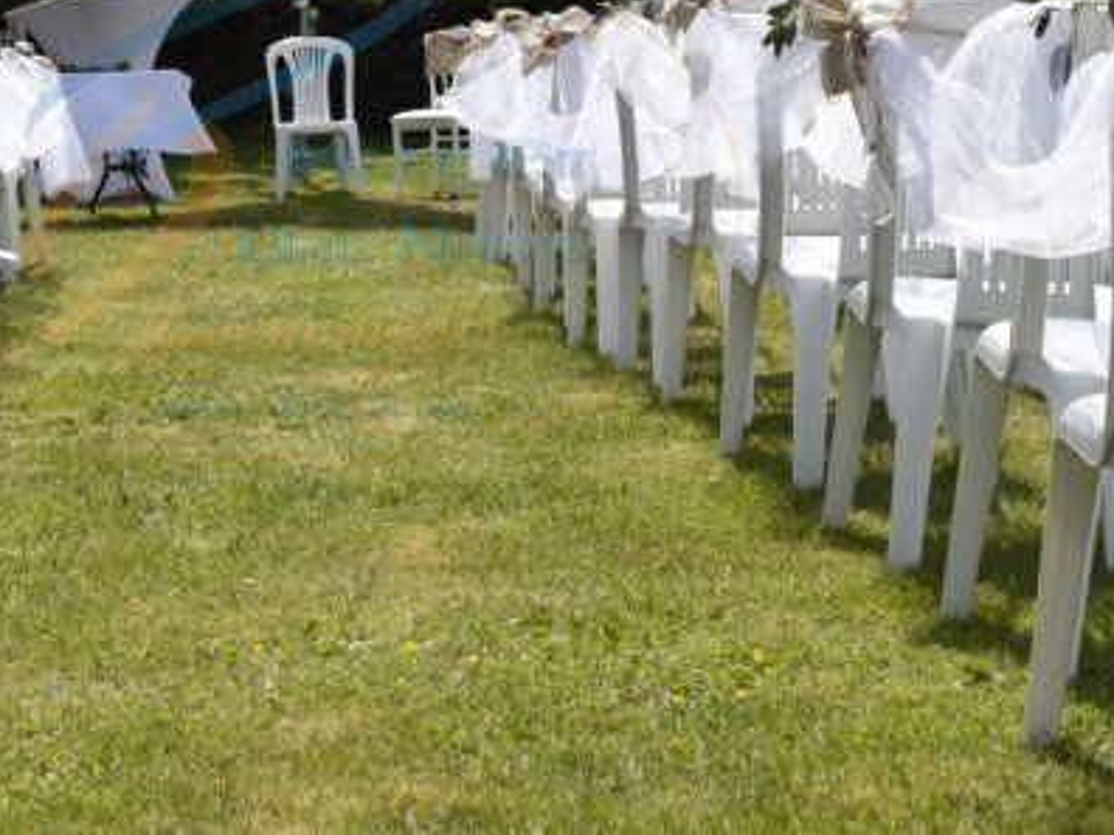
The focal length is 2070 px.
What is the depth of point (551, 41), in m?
7.477
